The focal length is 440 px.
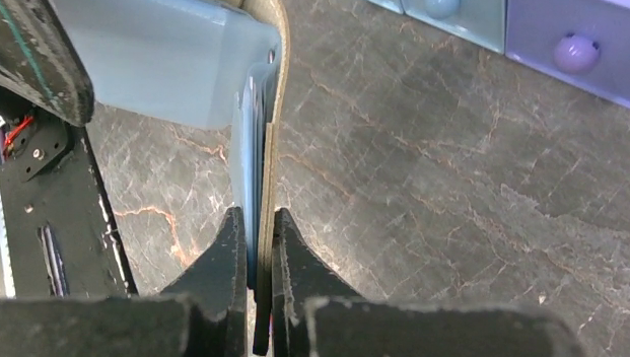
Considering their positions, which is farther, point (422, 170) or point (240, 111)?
point (422, 170)

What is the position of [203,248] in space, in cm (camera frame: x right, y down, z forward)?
(-8.1, 5.1, 31.2)

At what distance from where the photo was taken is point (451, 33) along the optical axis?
29.2cm

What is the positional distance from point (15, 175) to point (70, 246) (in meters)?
0.123

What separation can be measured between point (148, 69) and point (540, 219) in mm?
211

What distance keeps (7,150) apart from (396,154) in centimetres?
39.7

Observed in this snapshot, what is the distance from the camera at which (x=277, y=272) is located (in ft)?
0.302

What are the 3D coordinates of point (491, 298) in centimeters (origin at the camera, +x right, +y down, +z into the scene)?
(9.0, 6.2, 24.0)

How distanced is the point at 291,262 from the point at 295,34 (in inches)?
10.92

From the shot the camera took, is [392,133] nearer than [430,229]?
No

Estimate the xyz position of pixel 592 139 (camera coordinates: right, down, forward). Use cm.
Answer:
(14.4, -2.1, 24.5)

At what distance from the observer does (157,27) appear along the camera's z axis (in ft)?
0.369

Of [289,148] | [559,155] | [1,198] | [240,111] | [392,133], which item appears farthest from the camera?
[1,198]

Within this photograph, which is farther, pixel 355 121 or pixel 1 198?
pixel 1 198

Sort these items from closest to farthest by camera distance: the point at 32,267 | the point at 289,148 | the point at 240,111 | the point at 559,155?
1. the point at 240,111
2. the point at 559,155
3. the point at 289,148
4. the point at 32,267

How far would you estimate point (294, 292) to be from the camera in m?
0.079

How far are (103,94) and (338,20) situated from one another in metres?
0.239

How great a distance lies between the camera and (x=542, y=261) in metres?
0.237

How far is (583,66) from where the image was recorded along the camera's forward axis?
0.220 m

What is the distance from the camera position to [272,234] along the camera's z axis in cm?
11.2

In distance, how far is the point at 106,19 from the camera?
4.35 inches

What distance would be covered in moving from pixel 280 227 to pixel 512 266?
0.547 feet

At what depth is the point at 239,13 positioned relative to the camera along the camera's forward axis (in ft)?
0.378
